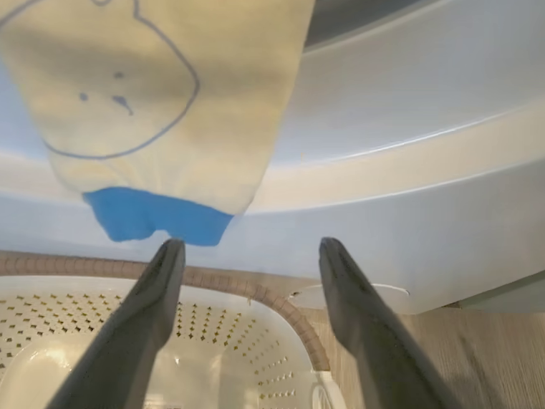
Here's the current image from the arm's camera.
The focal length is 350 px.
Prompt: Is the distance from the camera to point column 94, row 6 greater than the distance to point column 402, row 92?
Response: No.

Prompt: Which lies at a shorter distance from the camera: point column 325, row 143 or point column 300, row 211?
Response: Measured from the camera, the closer of point column 325, row 143 and point column 300, row 211 is point column 325, row 143.

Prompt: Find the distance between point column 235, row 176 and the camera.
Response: The distance from the camera to point column 235, row 176 comes out to 150 mm.

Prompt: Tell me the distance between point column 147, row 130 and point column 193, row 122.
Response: As the crow flies, point column 147, row 130 to point column 193, row 122 is 18 mm.

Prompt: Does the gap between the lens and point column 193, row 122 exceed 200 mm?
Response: No.

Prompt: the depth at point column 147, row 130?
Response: As far as I can tell, point column 147, row 130 is 131 mm from the camera.

